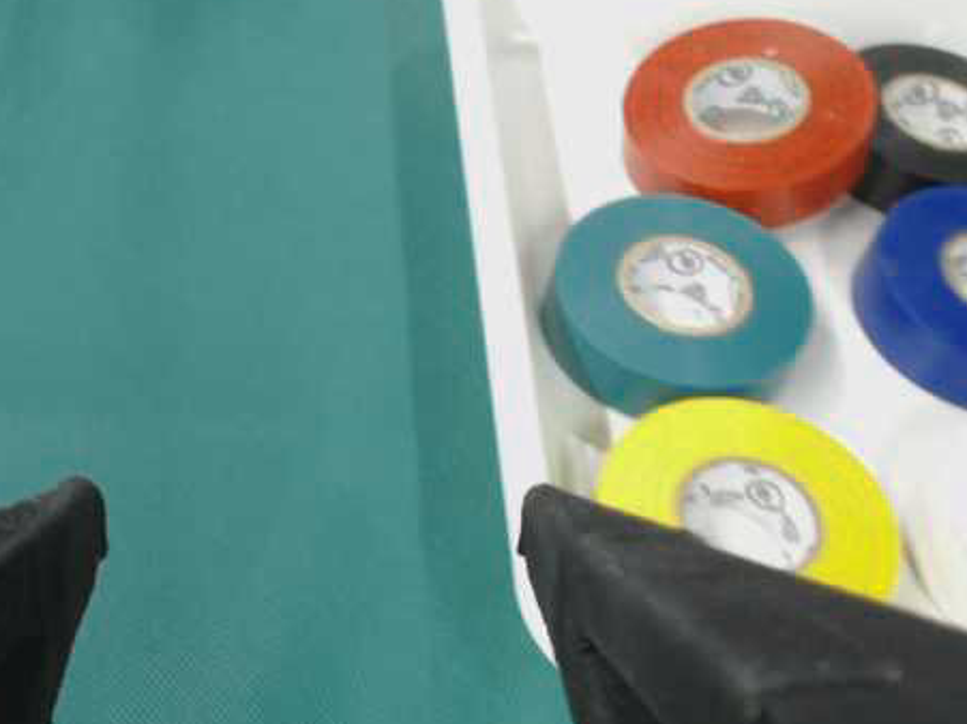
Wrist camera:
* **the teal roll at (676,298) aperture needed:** 7.4 centimetres
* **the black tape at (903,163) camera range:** 42.3 centimetres
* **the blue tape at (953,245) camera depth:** 40.1 centimetres
